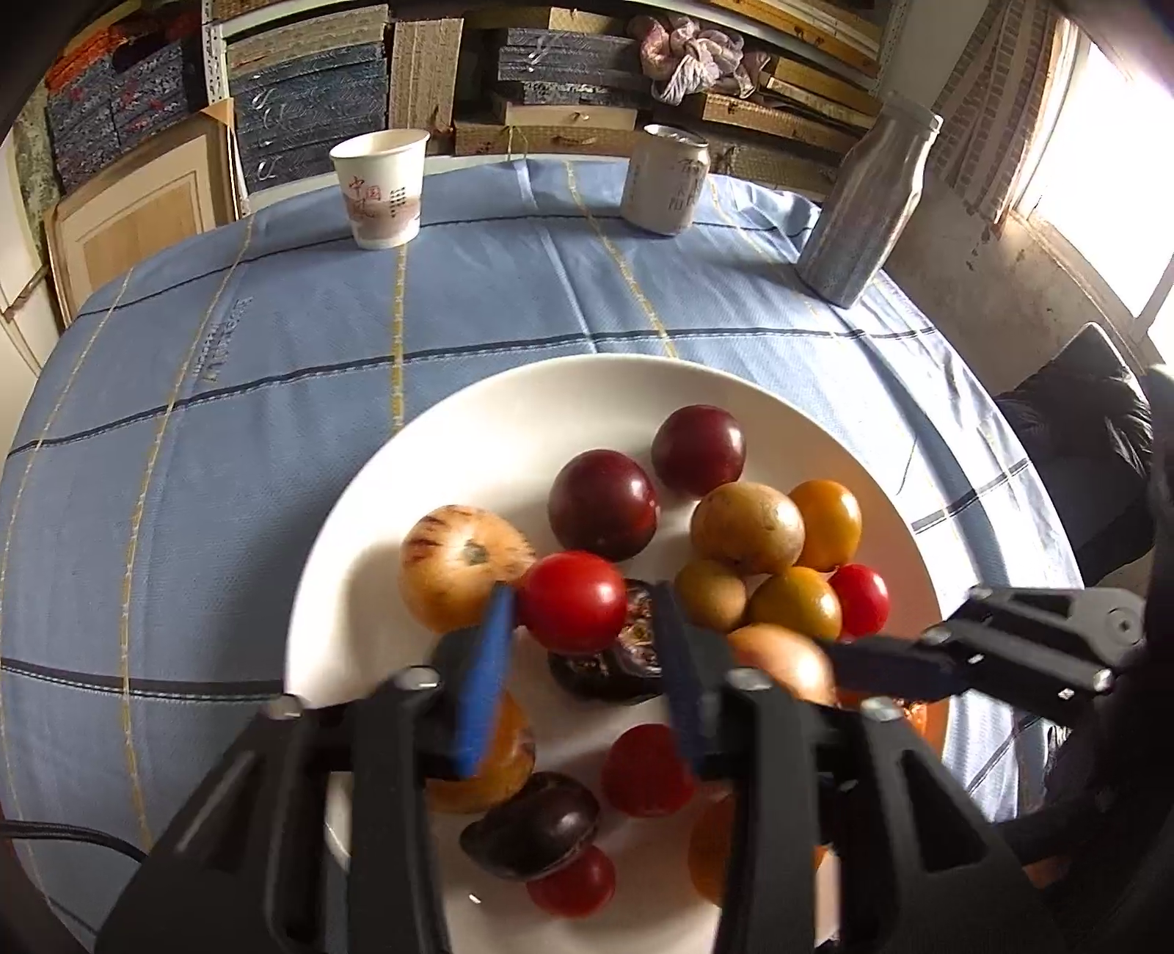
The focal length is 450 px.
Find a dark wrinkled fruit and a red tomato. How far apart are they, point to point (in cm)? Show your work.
Dark wrinkled fruit: pixel (536, 833), depth ≈ 8.7 cm
Red tomato: pixel (572, 597), depth ≈ 11.0 cm
Offset in the image plane ≈ 5.9 cm
Depth offset = 11.0 − 8.7 = 2.3 cm
Straight-line distance = √(offset in the image plane² + depth offset²) = √(5.9² + 2.3²) = 6.3 cm
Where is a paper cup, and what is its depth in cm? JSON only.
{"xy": [381, 166], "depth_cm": 22.4}
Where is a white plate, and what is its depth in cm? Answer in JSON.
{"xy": [495, 445], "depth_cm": 17.5}
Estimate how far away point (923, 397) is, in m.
0.29
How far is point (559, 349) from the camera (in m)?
0.24
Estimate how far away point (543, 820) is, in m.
0.09
